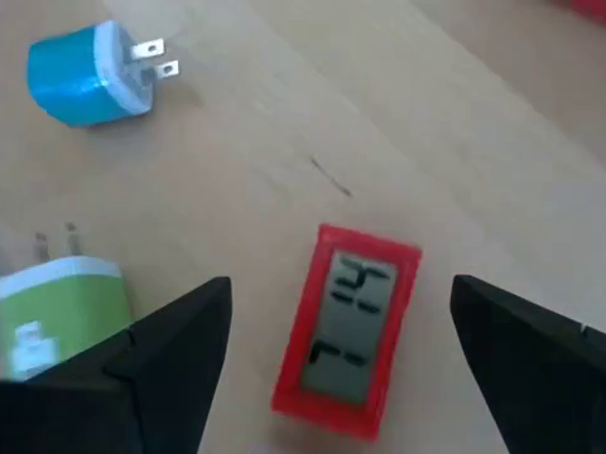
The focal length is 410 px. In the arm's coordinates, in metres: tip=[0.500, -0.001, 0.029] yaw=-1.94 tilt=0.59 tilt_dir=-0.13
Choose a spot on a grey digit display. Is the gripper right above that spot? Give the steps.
Grey digit display: at (361, 279)
Spot straight below the gripper: (353, 298)
Offset right in the picture ~ 0.003 m
Offset up in the picture ~ 0.006 m
Picture right, in the arm's axes = (cos(yaw), sin(yaw)) = (cos(-1.94), sin(-1.94)) = (-0.361, -0.933)
Picture up, in the arm's axes = (-sin(yaw), cos(yaw)) = (0.933, -0.361)
Move = offset right * picture right + offset up * picture up = 0.003 * (-0.361, -0.933) + 0.006 * (0.933, -0.361) = (0.005, -0.005) m
Goal = tip + move = (0.500, -0.001) + (0.005, -0.005) = (0.505, -0.006) m
Length of the move = sqrt(0.005**2 + (-0.005)**2) = 0.007 m
Lined up (within 0.02 m)? 0.007 < 0.02, so yes
